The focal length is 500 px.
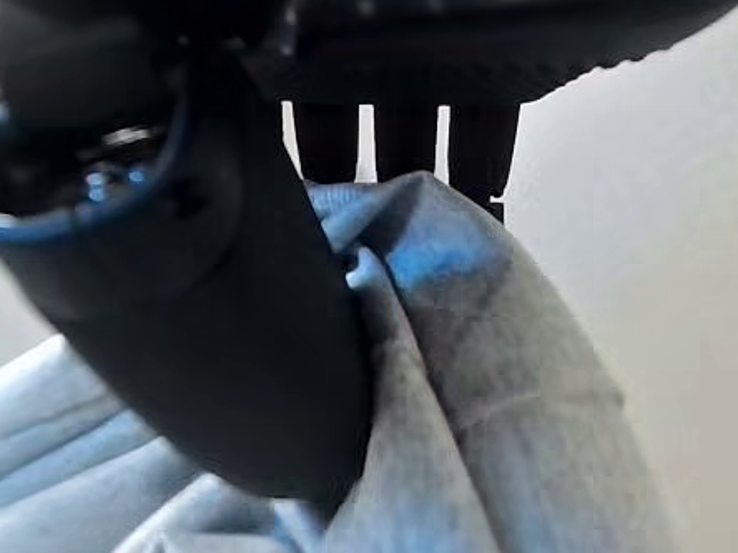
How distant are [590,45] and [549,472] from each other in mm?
63

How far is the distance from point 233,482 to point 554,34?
0.080 metres

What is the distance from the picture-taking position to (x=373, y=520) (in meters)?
0.078

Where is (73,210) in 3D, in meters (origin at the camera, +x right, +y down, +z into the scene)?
(-0.028, -0.006, 0.049)

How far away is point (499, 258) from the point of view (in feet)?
0.307

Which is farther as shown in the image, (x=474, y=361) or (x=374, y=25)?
(x=474, y=361)

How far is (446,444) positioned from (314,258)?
36mm

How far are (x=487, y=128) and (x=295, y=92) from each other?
2.30 inches

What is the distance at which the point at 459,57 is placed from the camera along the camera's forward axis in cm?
6.2

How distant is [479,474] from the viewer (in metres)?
0.082

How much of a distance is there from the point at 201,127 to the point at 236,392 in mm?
36

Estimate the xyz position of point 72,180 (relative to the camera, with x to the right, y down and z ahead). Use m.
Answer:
(-0.031, -0.010, 0.053)

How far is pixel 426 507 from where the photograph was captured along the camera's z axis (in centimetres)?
7.5

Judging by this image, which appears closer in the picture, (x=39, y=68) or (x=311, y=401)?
(x=39, y=68)

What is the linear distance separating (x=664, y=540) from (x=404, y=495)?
0.140 feet

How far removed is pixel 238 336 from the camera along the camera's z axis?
0.064 meters

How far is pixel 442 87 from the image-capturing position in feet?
0.232

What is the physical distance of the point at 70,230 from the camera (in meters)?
0.049

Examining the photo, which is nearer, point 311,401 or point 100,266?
point 100,266

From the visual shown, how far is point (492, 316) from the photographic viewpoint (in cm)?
9.1

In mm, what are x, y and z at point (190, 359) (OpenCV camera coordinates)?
(-22, 10, 64)
